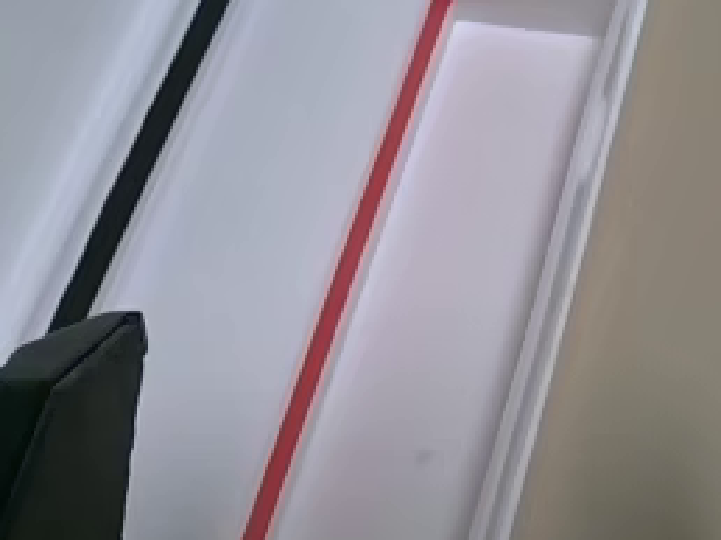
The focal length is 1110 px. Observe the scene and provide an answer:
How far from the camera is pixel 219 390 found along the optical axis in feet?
0.64

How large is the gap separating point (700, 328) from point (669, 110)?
0.157 ft

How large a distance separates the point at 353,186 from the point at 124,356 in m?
0.10

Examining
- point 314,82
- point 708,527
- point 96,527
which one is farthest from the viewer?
point 314,82

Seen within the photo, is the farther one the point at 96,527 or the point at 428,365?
the point at 428,365

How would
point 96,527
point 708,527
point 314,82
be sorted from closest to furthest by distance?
1. point 96,527
2. point 708,527
3. point 314,82

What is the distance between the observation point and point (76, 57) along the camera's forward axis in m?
0.21

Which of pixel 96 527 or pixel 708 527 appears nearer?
pixel 96 527

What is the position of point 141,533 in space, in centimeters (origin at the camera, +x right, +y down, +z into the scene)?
(-3.7, 4.4, 18.3)

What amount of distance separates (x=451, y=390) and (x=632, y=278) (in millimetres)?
39

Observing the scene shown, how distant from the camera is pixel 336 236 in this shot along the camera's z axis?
20.7 centimetres

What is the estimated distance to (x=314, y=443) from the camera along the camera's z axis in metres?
0.19

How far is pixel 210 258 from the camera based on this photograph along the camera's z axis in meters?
0.21

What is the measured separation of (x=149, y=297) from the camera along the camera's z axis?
0.20 metres

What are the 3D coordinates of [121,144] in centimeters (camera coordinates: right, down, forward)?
(-4.6, -2.4, 21.5)

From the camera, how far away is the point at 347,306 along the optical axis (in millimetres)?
201

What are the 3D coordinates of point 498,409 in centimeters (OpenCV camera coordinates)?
(2.4, 2.4, 18.9)

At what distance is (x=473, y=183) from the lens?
211mm

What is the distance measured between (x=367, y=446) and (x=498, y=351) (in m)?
0.03

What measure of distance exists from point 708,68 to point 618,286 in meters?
0.05

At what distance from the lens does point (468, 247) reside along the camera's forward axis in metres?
0.20

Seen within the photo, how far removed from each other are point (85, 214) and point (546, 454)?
0.10 metres

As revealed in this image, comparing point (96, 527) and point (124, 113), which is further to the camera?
point (124, 113)
